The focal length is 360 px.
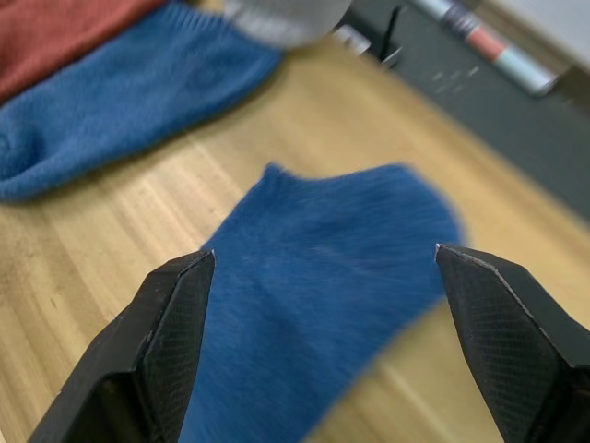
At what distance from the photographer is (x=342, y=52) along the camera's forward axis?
0.220 metres

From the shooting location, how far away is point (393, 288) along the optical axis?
0.511 ft

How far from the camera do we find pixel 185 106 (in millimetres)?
202

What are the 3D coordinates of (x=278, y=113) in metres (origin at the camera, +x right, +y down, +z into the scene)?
(-0.010, -0.061, 0.209)

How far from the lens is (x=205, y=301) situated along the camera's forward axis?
0.317ft

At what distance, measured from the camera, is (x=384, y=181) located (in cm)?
17.5

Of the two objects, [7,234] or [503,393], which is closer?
[503,393]

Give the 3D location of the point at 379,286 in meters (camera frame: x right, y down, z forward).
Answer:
(0.036, 0.030, 0.157)

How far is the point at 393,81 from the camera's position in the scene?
21.0cm

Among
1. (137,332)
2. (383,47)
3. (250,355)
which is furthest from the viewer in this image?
(383,47)

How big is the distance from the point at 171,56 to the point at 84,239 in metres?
0.119

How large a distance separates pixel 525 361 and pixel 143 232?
175mm

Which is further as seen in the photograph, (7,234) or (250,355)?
(7,234)

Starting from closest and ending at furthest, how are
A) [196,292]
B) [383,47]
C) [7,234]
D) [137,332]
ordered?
[137,332]
[196,292]
[7,234]
[383,47]

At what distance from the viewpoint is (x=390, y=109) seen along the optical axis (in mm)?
203

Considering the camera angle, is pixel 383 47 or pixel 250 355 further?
pixel 383 47

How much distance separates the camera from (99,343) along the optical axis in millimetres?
63

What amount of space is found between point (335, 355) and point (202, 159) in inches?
4.90

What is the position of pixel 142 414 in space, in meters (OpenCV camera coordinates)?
(-0.026, 0.034, 0.061)

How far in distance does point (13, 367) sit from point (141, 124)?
13.4 centimetres

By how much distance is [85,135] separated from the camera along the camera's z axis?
7.62 inches

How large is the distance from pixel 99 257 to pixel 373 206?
0.464 ft

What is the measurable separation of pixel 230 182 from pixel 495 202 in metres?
0.135
